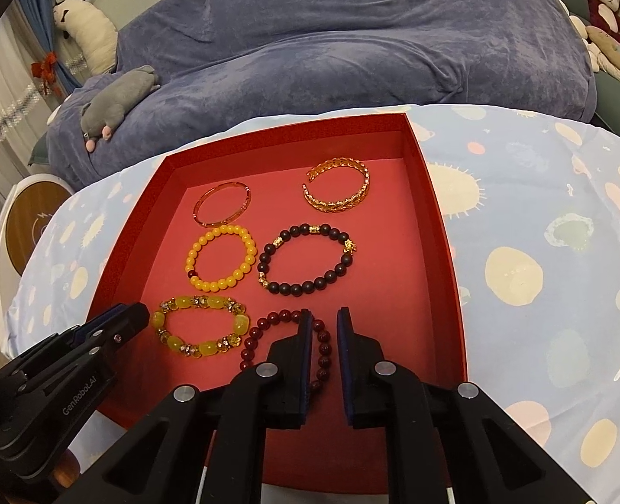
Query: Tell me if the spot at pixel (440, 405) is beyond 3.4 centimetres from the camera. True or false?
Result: true
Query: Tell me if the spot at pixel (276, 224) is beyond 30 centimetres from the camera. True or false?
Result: false
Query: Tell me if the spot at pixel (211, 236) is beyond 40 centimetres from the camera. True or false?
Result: false
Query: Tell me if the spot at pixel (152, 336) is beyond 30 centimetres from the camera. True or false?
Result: false
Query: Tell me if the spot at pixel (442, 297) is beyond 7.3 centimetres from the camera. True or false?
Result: true
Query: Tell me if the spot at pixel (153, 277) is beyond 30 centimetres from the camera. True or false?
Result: false
